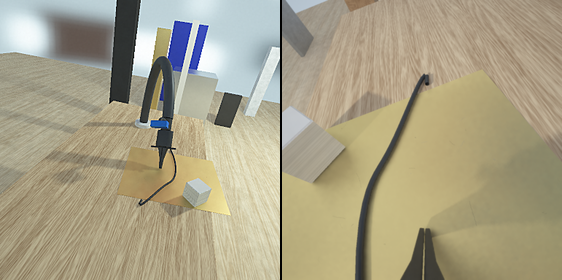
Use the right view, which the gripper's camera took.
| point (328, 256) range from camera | 0.15 metres. |
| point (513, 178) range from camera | 0.15 metres. |
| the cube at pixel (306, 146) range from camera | 0.18 metres. |
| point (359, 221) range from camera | 0.16 metres. |
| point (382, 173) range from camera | 0.19 metres. |
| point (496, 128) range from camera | 0.18 metres. |
